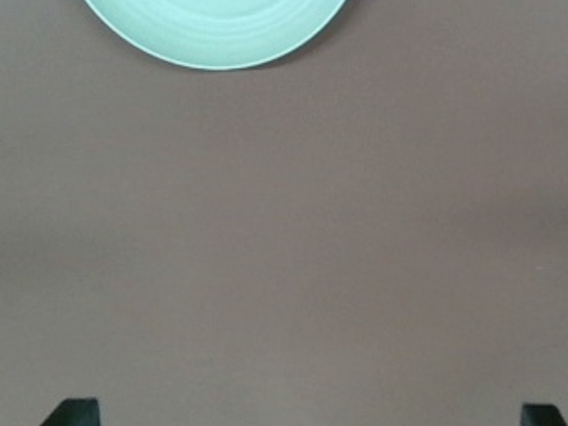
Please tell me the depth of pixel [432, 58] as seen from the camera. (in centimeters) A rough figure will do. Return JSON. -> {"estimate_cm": 54}
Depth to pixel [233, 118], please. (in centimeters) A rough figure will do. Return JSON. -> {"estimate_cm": 57}
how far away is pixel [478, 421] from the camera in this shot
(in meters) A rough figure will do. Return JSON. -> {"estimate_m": 0.66}
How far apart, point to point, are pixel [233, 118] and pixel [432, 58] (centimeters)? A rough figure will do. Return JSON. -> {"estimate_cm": 16}
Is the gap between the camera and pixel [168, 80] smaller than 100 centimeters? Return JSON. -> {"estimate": true}
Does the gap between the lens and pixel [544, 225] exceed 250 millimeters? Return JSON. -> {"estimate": true}
